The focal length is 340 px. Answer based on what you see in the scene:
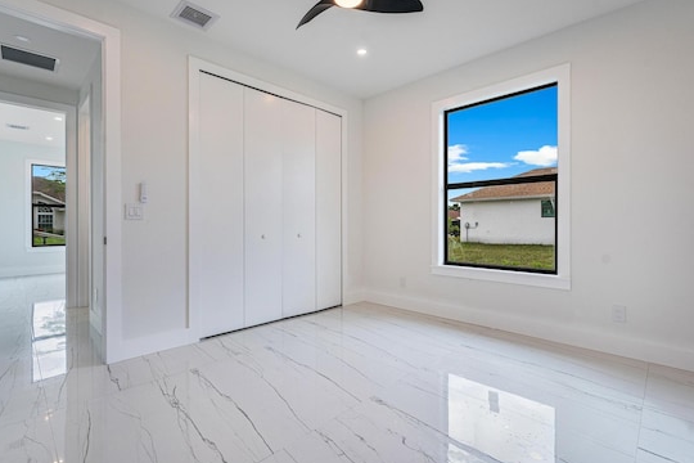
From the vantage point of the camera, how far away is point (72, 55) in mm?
3160

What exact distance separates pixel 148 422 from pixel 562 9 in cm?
379

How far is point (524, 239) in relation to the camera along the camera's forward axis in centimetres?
327

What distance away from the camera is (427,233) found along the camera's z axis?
3782 mm

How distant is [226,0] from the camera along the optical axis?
8.13ft

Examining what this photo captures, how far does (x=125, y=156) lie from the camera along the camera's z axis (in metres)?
2.56

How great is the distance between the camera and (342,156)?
418 centimetres

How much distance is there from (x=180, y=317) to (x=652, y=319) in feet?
11.8

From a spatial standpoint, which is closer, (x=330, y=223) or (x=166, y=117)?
(x=166, y=117)

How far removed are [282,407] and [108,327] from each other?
1495mm

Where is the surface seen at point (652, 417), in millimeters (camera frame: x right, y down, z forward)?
(1594, 966, 1776)

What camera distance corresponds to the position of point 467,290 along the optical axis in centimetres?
345

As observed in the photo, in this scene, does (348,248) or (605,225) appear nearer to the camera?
(605,225)

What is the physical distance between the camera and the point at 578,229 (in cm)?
273

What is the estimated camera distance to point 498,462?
1.47 m

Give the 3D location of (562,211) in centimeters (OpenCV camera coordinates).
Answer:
(180, -17, 281)

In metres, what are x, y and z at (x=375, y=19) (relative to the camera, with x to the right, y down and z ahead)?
(0.23, -1.69, 2.67)

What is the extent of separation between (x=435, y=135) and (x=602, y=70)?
5.01ft

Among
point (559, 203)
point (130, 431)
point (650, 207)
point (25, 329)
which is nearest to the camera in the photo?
point (130, 431)

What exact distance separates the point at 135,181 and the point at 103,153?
0.91ft

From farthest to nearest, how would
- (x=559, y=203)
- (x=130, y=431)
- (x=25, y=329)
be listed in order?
(x=25, y=329) → (x=559, y=203) → (x=130, y=431)

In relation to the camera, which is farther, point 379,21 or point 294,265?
point 294,265

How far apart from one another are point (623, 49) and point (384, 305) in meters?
3.27
